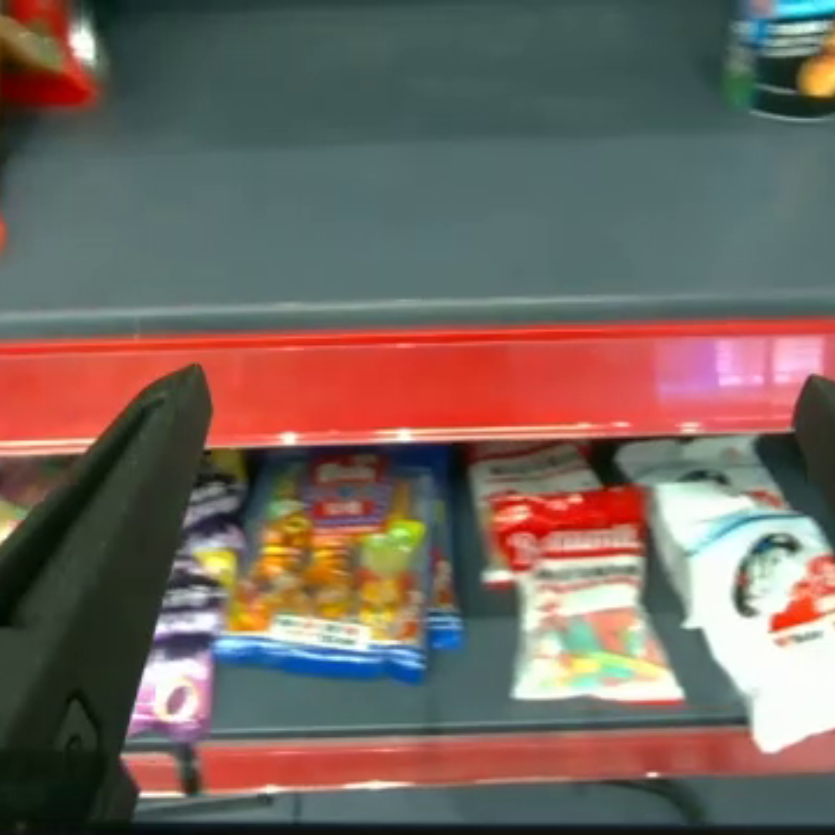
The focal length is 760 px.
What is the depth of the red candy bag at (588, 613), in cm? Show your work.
Real size ≈ 14.5 cm
Edge pixels: (574, 495), (598, 698)
Apparent size = √((598 − 574)² + (698 − 495)²) = 204 px
Depth = focal length × real size / apparent size = 760 × 14.5 / 204 = 54.0 cm
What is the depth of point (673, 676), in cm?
51.2
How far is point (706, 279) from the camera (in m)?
0.23
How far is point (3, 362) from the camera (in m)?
0.23
